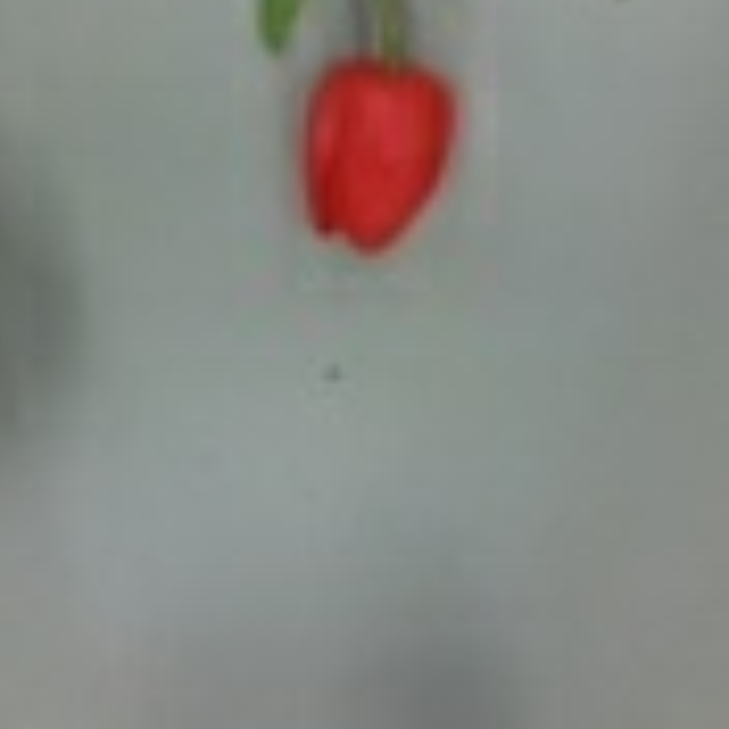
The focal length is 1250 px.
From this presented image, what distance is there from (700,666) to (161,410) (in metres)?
0.176

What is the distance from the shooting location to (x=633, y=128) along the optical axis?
0.313 metres

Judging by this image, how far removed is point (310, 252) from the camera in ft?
1.074

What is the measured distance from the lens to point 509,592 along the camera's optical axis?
14.46 inches

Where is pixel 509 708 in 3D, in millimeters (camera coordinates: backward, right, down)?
(-384, 44, 105)

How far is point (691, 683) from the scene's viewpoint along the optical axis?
377 millimetres

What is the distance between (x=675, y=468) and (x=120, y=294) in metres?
0.159

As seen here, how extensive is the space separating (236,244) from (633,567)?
5.80 inches

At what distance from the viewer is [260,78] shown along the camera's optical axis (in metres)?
0.310

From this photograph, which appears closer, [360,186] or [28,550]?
[360,186]

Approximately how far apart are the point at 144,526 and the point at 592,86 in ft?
0.568

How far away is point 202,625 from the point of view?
0.374 m

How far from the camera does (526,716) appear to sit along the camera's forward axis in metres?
0.385

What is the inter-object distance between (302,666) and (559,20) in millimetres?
201

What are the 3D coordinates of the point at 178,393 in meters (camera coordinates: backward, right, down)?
(-0.344, -0.051, 0.008)

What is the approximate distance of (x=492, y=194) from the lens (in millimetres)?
320

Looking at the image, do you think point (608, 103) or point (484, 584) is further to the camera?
point (484, 584)

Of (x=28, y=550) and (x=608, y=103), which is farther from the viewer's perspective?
(x=28, y=550)

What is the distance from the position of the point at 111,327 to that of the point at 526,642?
0.153m

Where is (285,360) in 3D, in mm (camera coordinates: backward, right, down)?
(-340, -21, -1)

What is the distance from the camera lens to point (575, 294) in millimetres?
330
